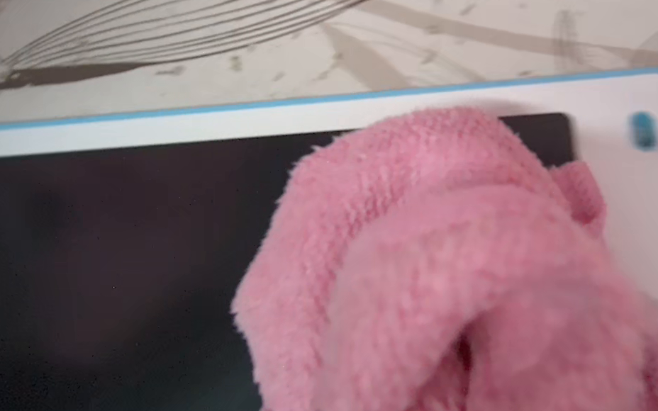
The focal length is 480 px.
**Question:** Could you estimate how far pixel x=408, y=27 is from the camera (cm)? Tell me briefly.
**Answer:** Pixel x=408, y=27 sits 15 centimetres from the camera.

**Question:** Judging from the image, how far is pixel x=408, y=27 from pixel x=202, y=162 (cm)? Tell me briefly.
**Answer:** distance from pixel x=408, y=27 to pixel x=202, y=162 is roughly 7 centimetres

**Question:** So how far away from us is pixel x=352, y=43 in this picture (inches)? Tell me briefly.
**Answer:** Pixel x=352, y=43 is at a depth of 6 inches.

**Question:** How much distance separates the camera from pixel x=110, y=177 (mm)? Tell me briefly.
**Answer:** Relative to the camera, pixel x=110, y=177 sits at a depth of 165 millimetres.

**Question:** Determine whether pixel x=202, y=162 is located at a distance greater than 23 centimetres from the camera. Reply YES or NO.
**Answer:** NO

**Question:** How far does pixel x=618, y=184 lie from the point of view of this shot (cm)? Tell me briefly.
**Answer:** Pixel x=618, y=184 has a depth from the camera of 11 centimetres.

